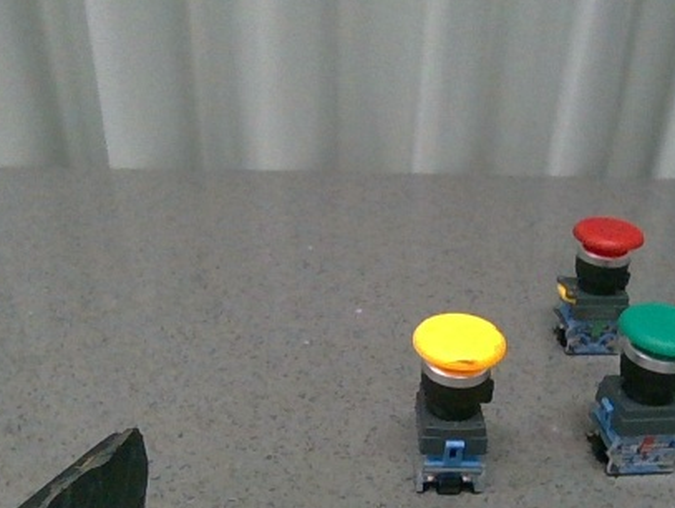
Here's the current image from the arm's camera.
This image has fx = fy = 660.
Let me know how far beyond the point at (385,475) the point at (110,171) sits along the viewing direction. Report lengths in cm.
41.1 centimetres
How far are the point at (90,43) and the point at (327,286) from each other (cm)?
37.6 centimetres
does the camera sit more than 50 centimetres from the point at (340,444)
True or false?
false
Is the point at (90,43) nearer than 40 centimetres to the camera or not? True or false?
false
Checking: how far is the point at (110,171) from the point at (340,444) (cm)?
49.4 centimetres
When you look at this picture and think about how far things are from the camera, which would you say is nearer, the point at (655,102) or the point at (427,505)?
the point at (427,505)
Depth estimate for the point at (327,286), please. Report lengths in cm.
47.0 centimetres
